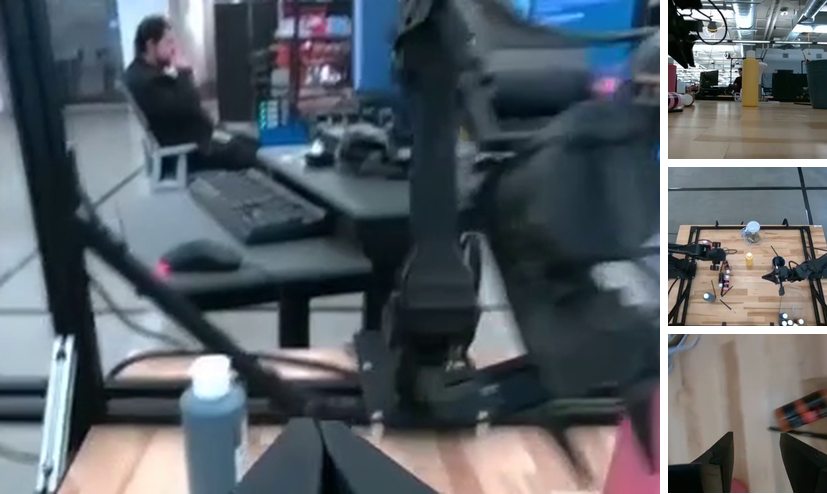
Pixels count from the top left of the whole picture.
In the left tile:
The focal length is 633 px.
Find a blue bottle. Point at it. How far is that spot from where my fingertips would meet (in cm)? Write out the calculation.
Where the fingertips would meet: at (318, 444), depth ≈ 10.9 cm
Blue bottle: at (212, 442), depth ≈ 46.6 cm
Forward = object depth − fingertip depth = 46.6 − 10.9 = 35.7 cm
Right of the fingertips ≈ -4.4 cm
Down from the fingertips ≈ 6.0 cm
Total distance = √(forward² + right² + down²) = √(35.7² + (-4.4)² + 6.0²) = 36.5 cm
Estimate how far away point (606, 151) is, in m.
0.304
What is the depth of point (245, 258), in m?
0.961
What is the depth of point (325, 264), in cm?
94.0
